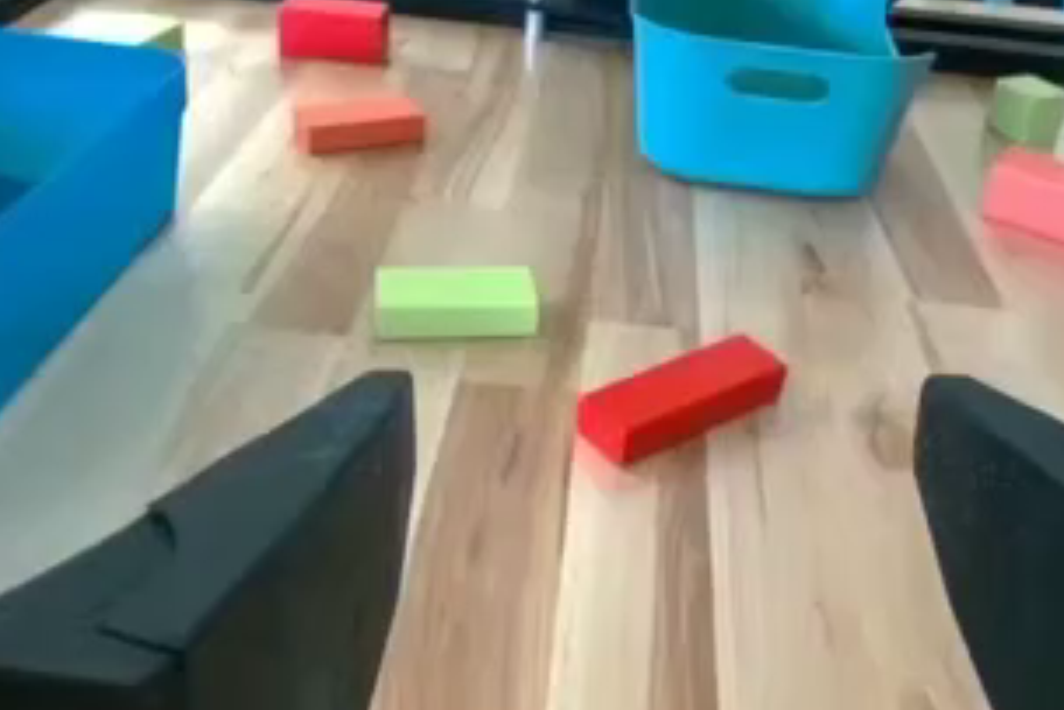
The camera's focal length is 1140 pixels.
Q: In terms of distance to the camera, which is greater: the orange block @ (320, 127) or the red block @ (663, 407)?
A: The orange block
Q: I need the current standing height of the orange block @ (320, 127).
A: 16mm
